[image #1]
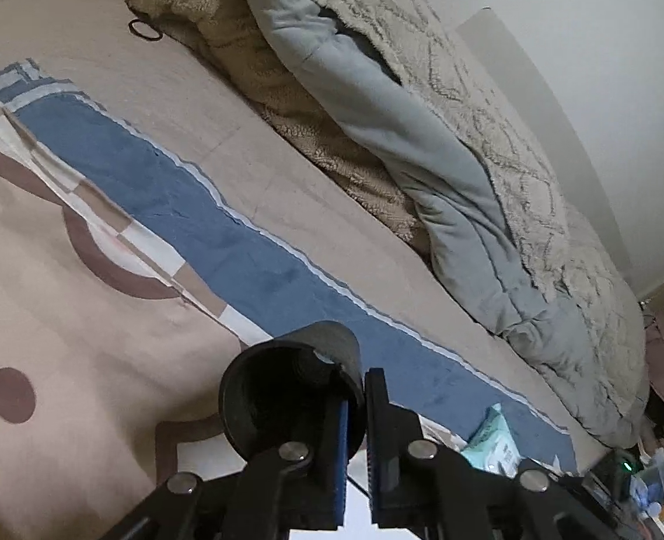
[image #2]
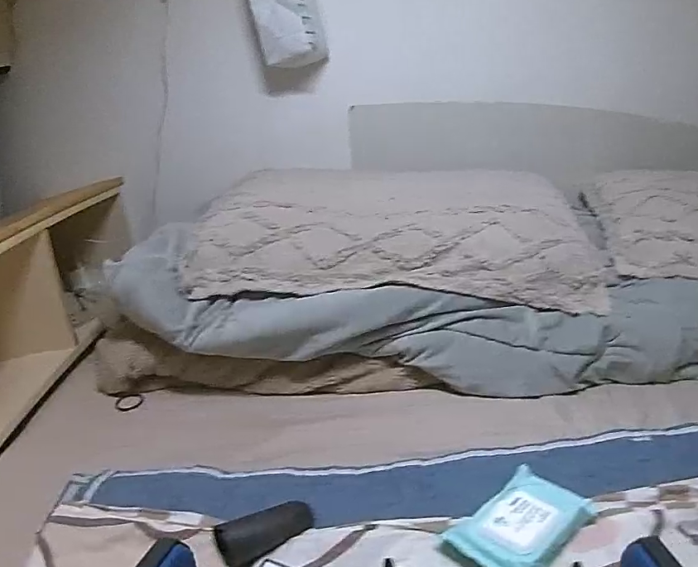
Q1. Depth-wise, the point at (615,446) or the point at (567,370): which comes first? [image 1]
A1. the point at (567,370)

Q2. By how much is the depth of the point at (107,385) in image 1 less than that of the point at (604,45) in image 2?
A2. 0.848 m

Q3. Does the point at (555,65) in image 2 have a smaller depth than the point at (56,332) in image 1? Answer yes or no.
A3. no

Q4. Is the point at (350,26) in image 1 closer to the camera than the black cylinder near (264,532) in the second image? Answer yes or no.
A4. yes

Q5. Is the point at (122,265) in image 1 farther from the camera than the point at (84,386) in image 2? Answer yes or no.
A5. no

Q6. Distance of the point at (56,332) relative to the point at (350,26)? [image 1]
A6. 0.422 m

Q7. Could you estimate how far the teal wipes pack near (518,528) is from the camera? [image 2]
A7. 0.407 m

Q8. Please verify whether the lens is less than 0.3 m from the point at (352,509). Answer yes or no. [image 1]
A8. yes

